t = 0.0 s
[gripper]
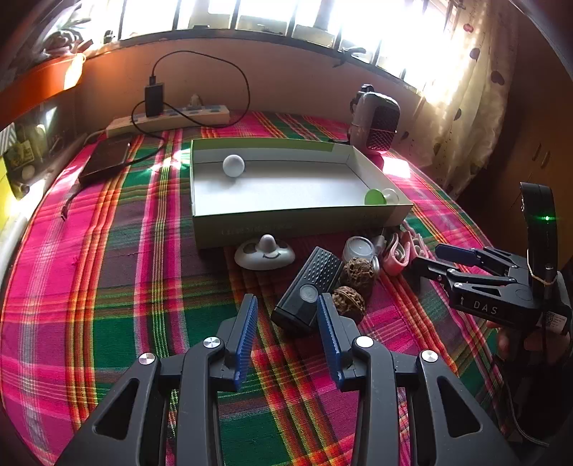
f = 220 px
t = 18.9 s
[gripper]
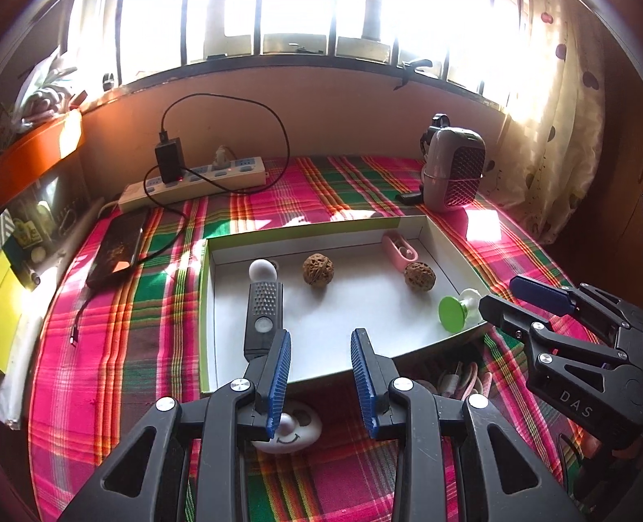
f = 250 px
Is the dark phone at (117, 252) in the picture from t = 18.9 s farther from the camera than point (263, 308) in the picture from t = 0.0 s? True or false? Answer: True
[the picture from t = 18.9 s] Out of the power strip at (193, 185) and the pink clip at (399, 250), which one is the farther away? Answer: power strip
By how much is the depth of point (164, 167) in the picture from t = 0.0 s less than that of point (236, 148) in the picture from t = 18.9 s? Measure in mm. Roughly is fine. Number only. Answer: 200
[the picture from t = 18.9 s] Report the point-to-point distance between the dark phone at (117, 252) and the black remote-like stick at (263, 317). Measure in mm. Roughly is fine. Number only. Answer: 220
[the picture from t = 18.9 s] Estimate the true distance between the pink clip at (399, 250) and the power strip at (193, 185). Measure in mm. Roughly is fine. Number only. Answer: 307
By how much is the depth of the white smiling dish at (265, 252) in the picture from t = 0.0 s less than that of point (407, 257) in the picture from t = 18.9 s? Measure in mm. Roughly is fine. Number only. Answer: 99
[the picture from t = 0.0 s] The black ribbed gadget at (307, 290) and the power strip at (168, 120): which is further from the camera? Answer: power strip
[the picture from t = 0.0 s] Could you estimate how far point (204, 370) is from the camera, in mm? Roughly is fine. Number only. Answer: 61
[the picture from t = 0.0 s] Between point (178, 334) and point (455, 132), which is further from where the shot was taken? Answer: point (455, 132)
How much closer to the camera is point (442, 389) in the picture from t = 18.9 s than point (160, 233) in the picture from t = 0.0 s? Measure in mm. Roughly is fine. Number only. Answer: 23
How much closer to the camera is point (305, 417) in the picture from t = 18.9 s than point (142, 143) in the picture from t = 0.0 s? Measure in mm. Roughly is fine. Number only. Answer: 156
